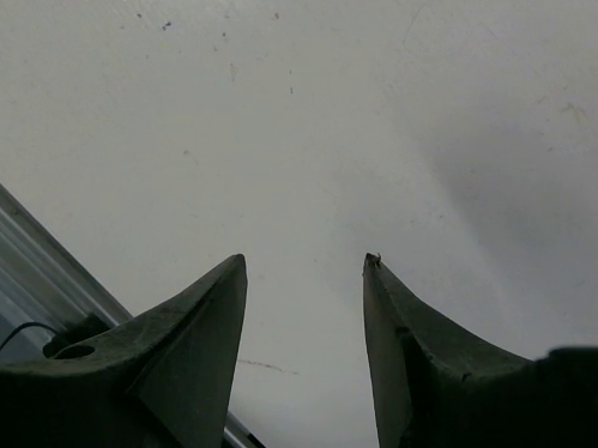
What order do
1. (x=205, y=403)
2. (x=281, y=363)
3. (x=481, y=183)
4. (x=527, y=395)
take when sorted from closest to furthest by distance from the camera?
(x=527, y=395) → (x=205, y=403) → (x=481, y=183) → (x=281, y=363)

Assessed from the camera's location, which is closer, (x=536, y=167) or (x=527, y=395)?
(x=527, y=395)

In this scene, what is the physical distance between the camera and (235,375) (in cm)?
39.2

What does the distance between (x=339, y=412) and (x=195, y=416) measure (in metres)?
0.322

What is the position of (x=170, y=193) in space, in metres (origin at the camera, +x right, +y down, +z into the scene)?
(-0.084, -0.020, 0.315)

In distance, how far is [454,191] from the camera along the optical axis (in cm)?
27.2

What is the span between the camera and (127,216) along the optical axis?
0.332 meters

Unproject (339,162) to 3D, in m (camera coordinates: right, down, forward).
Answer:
(0.024, -0.037, 0.278)

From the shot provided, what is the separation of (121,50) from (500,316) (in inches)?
11.37

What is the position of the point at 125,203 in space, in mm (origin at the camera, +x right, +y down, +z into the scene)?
(-119, -15, 327)

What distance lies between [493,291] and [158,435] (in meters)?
0.270

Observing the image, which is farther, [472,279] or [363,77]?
[472,279]

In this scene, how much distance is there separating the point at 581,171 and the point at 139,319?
0.247 m

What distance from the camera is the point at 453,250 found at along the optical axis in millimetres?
291

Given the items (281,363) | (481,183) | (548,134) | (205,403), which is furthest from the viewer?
(281,363)

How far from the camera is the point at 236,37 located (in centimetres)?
25.4

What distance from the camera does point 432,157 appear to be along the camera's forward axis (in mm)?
264

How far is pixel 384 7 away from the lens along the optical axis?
23.1 cm

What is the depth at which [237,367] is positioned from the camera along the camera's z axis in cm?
38.6

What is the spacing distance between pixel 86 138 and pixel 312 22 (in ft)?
0.543

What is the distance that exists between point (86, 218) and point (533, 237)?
0.299 metres

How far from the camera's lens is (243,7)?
245 mm

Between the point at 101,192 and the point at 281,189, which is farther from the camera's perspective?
the point at 101,192
